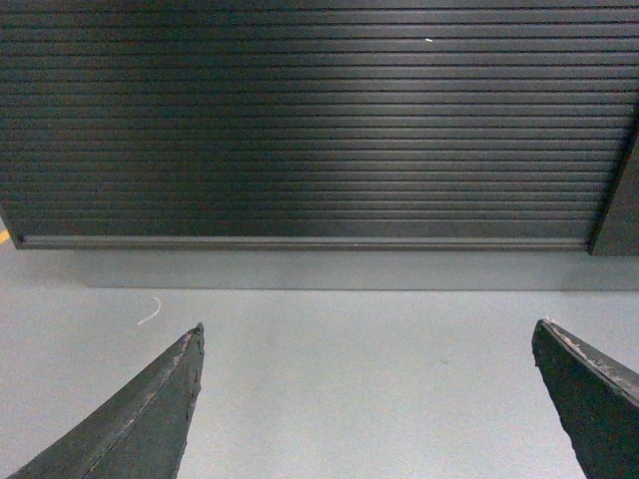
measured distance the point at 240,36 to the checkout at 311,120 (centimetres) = 18.8
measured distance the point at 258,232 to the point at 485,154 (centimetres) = 50.2
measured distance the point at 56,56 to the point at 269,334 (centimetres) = 68.2
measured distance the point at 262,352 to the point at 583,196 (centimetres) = 75.8
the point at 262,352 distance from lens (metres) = 0.885
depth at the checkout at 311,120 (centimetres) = 77.9
